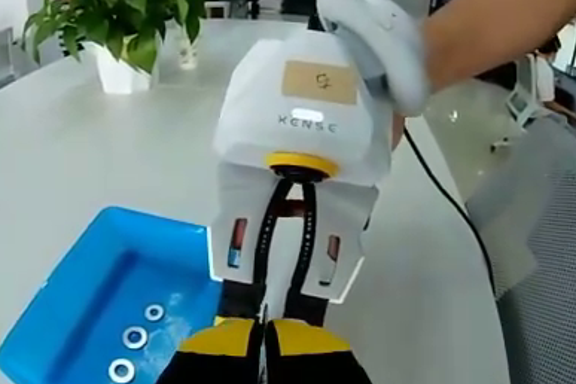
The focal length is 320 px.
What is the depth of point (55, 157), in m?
0.404
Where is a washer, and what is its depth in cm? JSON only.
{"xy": [121, 369], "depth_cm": 17.6}
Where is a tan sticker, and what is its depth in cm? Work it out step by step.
Location: (332, 84)
Endpoints: (283, 77), (357, 87)
Apparent size = √((357 − 283)² + (87 − 77)²) = 75 px
True size ≈ 2.5 cm
Depth = focal length × true size / apparent size = 320 × 2.5 / 75 = 10.7 cm
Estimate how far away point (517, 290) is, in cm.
23.2
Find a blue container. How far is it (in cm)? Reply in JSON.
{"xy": [133, 259], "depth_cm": 26.1}
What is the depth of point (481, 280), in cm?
24.7
